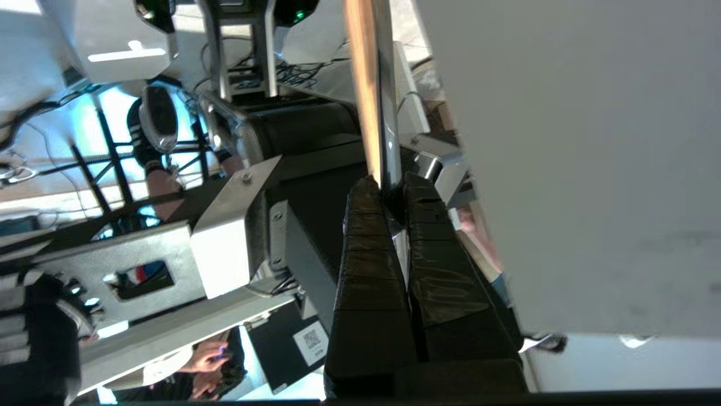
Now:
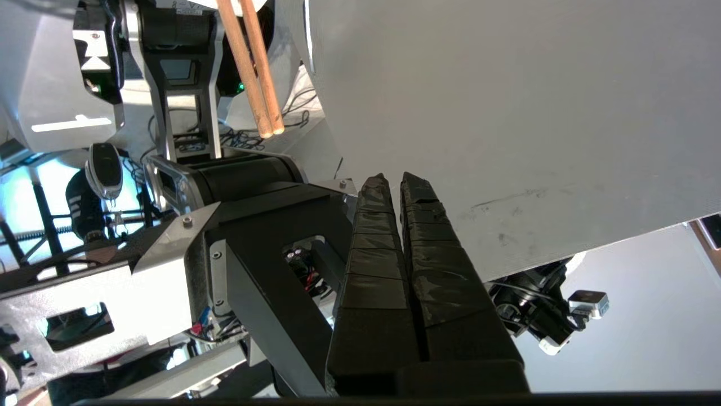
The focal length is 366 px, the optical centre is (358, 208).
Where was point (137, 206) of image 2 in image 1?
[191, 137]
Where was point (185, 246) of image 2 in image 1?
[245, 206]
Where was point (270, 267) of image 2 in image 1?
[331, 231]
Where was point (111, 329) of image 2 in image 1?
[172, 283]
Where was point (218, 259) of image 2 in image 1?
[278, 220]
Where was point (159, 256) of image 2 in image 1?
[219, 217]
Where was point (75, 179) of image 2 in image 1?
[134, 108]
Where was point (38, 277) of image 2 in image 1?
[100, 236]
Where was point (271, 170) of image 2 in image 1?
[334, 118]
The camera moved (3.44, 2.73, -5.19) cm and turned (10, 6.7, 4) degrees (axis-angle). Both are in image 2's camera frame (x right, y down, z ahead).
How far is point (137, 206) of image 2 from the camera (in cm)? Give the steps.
Same point in image 1: (191, 137)
Lens distortion: small
Without the rotation = (191, 137) rotated by (-10, -6.7, -4) degrees = (137, 213)
Shift in y = 213 - 206 = 7 px, too small to triangulate
Depth by eye: about 158.2 cm
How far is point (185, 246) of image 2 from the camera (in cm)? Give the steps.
Same point in image 1: (245, 206)
Lens distortion: small
Without the rotation = (245, 206) rotated by (-10, -6.7, -4) degrees = (196, 282)
Shift in y = 282 - 246 = 36 px
Pixels from centre = 282 - 208 = 74 px
Depth = (focal length * move down - pixels from centre * move ahead) / shift = (366 * 2.73 - 74 * (-5.19)) / 36 = (999.18 - (-384.06)) / 36 = 1383.24 / 36 = 38.4 cm
